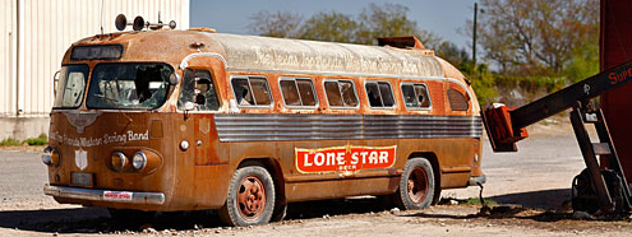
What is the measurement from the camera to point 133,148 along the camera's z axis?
42.9ft

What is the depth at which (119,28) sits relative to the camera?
14214 mm

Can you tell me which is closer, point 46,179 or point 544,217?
point 544,217

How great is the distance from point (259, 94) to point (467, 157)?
4.89m

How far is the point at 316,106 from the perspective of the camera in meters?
15.0

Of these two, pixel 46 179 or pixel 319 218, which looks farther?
pixel 46 179

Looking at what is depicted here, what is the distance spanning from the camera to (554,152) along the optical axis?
34501 millimetres

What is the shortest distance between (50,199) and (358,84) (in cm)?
574

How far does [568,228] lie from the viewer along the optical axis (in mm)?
13412

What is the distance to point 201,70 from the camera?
13466 millimetres

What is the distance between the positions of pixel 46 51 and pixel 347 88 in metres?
22.0

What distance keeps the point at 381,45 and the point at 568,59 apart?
5333 centimetres

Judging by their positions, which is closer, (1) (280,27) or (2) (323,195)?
(2) (323,195)

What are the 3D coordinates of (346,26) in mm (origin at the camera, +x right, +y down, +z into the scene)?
(1655, -4999, 58832)

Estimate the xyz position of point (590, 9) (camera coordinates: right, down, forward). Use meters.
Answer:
(17.55, -6.98, 69.04)

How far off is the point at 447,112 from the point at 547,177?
723 cm

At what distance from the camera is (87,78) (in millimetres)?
13714

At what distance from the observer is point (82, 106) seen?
533 inches

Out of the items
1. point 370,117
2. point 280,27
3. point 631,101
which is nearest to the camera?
point 370,117

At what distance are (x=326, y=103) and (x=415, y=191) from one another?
2737 mm

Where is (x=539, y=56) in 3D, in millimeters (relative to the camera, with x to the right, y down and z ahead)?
(14286, -3960, 69196)

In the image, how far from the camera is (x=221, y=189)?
13565mm

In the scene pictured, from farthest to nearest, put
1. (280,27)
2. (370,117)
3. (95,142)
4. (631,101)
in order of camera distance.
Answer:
(280,27)
(631,101)
(370,117)
(95,142)
